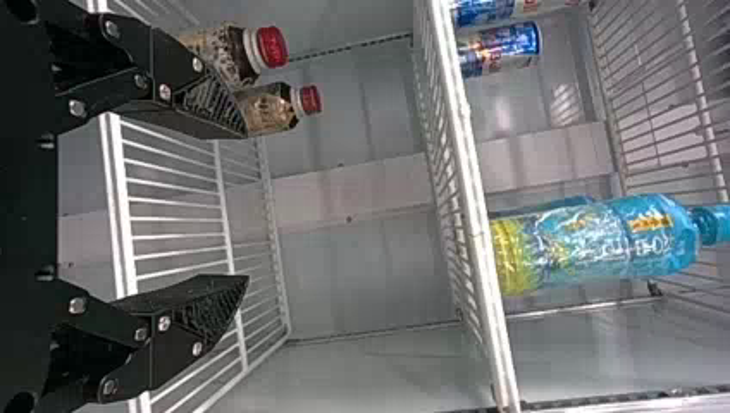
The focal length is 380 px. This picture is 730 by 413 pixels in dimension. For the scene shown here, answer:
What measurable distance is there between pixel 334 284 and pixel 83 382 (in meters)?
0.549

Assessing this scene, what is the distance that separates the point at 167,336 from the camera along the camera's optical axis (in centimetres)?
12.3

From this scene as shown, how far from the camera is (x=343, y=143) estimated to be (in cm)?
64.6

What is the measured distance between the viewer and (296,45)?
0.588 meters

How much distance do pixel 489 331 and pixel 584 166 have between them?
42.9 cm

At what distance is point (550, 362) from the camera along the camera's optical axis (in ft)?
1.236

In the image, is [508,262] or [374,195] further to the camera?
[374,195]

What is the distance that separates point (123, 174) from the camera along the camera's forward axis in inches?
12.07

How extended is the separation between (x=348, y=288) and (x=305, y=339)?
0.352 ft

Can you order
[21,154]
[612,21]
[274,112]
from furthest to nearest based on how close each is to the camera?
[612,21] → [274,112] → [21,154]

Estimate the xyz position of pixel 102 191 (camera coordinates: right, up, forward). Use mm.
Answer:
(-512, 25, 707)

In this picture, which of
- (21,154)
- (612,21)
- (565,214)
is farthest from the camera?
(612,21)

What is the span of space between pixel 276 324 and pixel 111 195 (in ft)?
1.243

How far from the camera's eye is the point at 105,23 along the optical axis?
10.5 cm

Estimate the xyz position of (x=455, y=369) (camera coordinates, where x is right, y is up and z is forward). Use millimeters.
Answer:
(91, -176, 399)

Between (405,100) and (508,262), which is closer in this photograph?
(508,262)

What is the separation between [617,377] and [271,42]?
436mm

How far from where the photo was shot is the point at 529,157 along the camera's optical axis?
0.585 metres

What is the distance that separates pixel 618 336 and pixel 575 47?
0.455m

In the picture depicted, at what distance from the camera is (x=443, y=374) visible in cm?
39.0

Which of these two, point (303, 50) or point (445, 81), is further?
point (303, 50)

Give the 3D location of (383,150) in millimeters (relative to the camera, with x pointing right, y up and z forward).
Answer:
(21, 93, 638)

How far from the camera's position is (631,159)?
0.561 meters
